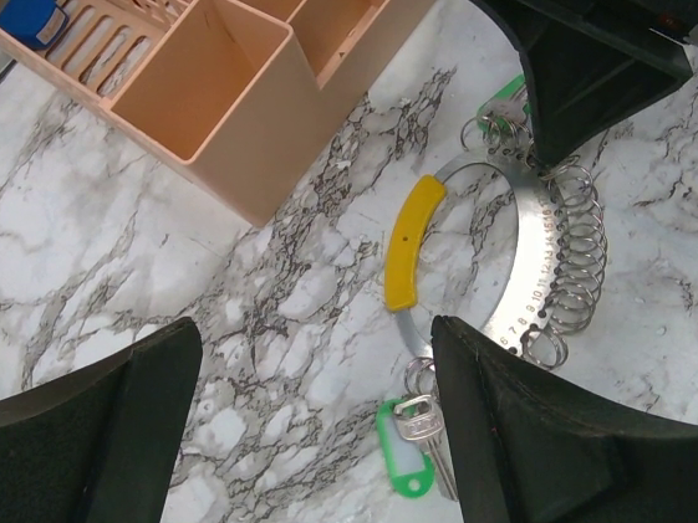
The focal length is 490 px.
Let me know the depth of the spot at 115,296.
Around 31.6cm.
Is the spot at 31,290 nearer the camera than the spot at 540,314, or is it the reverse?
The spot at 540,314.
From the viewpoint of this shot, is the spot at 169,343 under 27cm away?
Yes.
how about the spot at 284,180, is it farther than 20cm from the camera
Yes.
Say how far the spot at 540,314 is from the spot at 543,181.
Around 7.5cm.
